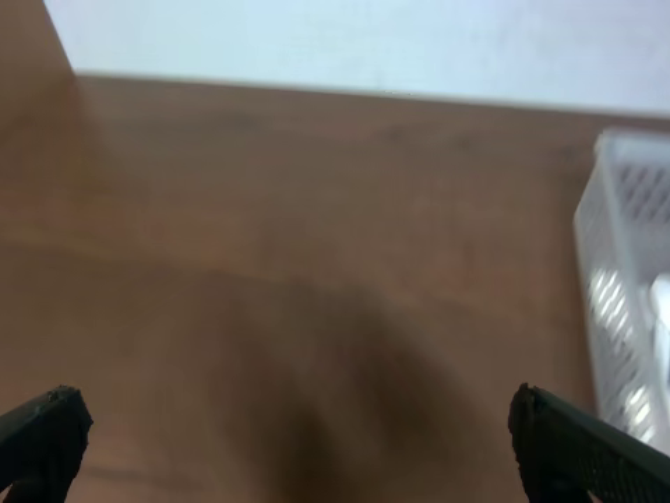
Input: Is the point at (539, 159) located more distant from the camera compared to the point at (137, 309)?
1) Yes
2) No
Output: 1)
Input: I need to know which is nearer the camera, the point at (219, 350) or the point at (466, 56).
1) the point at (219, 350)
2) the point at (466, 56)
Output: 1)
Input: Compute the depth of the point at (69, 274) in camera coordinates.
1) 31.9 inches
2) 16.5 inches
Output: 2)
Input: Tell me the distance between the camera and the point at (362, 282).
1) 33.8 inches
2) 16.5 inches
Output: 2)
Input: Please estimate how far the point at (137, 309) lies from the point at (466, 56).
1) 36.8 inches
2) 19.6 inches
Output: 2)
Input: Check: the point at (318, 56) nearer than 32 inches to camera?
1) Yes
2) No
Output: 1)
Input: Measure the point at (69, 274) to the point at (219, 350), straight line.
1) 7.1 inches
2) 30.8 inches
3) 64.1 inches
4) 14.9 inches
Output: 1)
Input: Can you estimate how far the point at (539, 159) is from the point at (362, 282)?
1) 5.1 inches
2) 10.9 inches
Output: 2)
